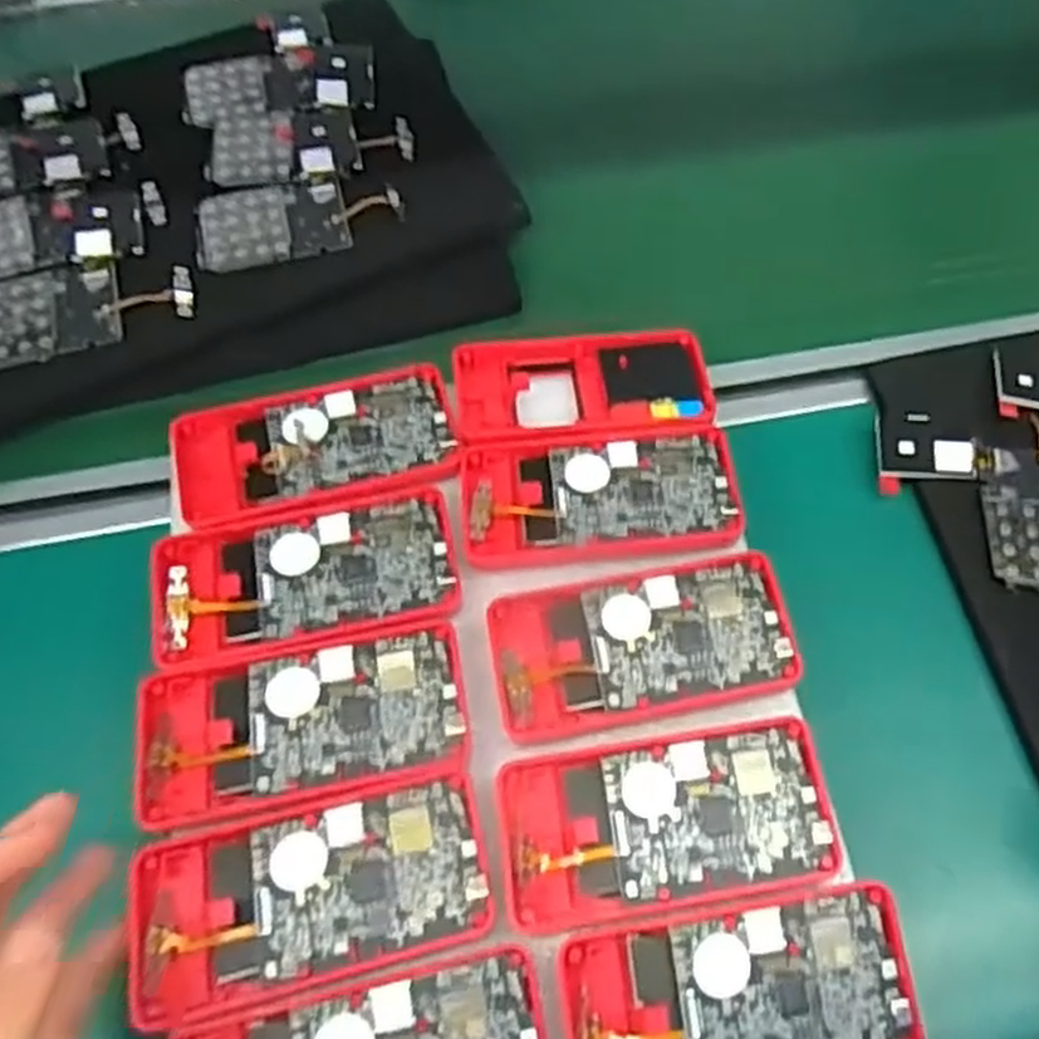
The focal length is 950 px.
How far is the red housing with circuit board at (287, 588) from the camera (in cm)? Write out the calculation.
Edges: (151, 604), (452, 551)
Real span ~ 12.9 cm
Span in pixels = sqrt((452 - 151)**2 + (604 - 551)**2) = 306 px
Depth = focal length * real span / span in pixels = 950 * 12.9 / 306 = 40.0 cm
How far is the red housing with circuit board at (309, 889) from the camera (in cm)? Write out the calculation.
Edges: (130, 945), (486, 855)
Real span ~ 13.1 cm
Span in pixels = sqrt((486 - 130)**2 + (945 - 855)**2) = 367 px
Depth = focal length * real span / span in pixels = 950 * 13.1 / 367 = 33.9 cm
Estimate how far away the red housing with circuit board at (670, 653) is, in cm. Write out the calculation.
Edges: (494, 675), (787, 617)
Real span ~ 12.3 cm
Span in pixels = sqrt((787 - 494)**2 + (675 - 617)**2) = 299 px
Depth = focal length * real span / span in pixels = 950 * 12.3 / 299 = 39.1 cm
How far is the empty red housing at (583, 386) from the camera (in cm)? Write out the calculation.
Edges: (454, 395), (708, 371)
Real span ~ 12.4 cm
Span in pixels = sqrt((708 - 454)**2 + (395 - 371)**2) = 255 px
Depth = focal length * real span / span in pixels = 950 * 12.4 / 255 = 46.2 cm
